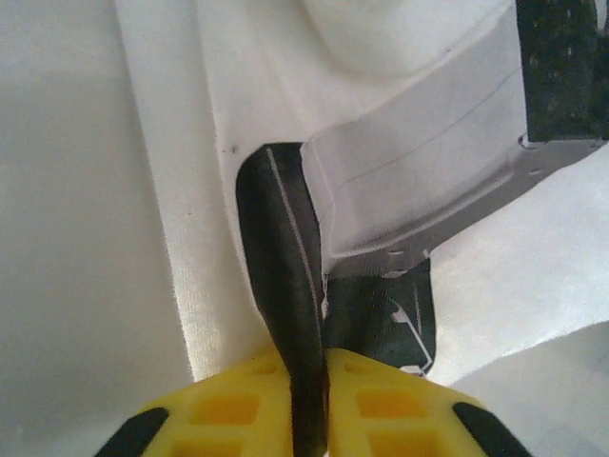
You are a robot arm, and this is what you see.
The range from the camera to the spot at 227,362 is 95 mm.
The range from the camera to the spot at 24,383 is 74 mm.
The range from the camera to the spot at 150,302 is 83 mm.
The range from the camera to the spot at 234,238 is 88 mm.
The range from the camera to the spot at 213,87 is 79 mm.
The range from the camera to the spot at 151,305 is 83 mm.
